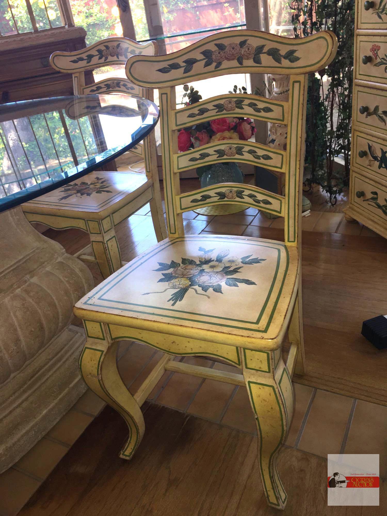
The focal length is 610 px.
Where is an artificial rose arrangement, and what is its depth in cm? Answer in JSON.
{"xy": [213, 126], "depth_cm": 257.7}
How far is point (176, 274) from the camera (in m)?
1.451
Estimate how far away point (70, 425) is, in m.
1.697
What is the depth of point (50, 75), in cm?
271.6
